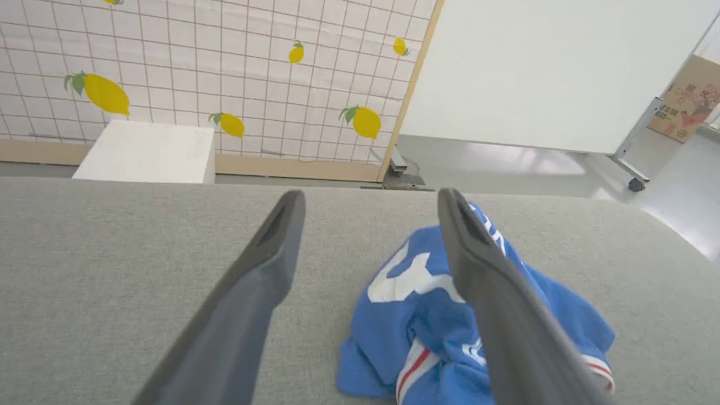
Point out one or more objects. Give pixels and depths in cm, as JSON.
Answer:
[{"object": "lemon-patterned tiled panel", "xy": [158, 42], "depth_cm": 63.1}, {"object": "garment", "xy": [415, 326], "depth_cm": 20.8}, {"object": "white board", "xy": [575, 42], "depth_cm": 105.0}]

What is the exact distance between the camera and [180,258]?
0.269 metres

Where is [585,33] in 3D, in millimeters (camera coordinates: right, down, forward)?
(733, -547, 1037)

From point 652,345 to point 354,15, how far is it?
704 millimetres

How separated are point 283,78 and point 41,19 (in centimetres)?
44.7

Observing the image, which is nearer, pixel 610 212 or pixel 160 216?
pixel 160 216

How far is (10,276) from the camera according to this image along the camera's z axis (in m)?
0.225

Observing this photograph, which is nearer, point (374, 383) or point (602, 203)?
point (374, 383)

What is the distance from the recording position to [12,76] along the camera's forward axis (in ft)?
1.996

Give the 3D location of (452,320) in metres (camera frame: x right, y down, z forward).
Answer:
(0.052, 0.066, 0.195)

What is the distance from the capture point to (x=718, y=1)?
1065 mm

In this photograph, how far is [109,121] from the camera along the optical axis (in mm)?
716

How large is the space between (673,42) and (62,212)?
1740 mm

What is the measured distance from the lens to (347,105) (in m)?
0.820

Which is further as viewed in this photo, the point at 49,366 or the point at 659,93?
the point at 659,93

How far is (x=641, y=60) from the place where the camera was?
45.79 inches

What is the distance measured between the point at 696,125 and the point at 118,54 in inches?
125.90

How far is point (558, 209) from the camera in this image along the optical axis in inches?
19.17
